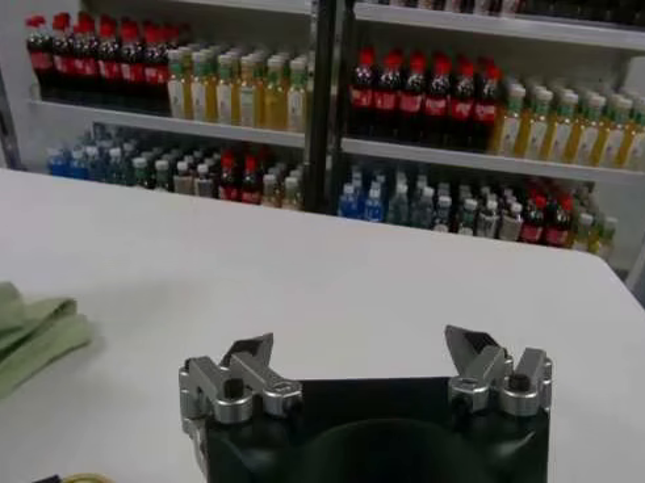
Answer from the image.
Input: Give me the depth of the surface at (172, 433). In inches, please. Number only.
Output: 11.9
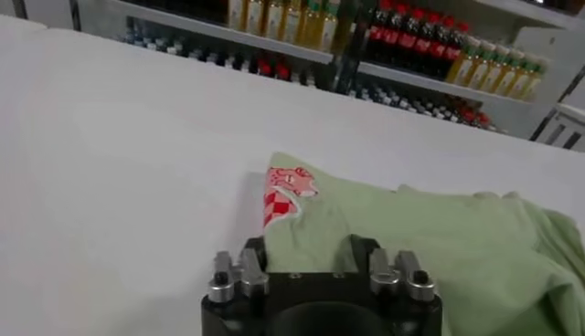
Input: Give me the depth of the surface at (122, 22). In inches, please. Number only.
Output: 51.6
